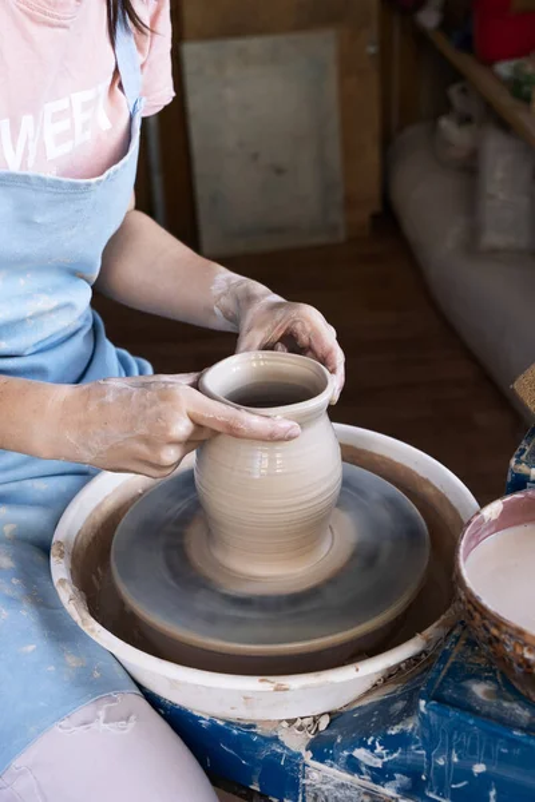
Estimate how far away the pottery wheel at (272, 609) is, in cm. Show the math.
Endpoints: (110, 567), (428, 555)
True size: about 36.2 cm
Size in pixels = sqrt((428 - 110)^2 + (567 - 555)^2) = 318 px
Focal length: about 980 px
Depth = focal length * true size / size in pixels = 980 * 36.2 / 318 = 111.6 cm
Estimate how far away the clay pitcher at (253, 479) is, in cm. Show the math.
Endpoints: (265, 351), (265, 578)
True size: about 25.2 cm
Size in pixels = 578 - 351 = 227 px
Depth = focal length * true size / size in pixels = 980 * 25.2 / 227 = 108.8 cm
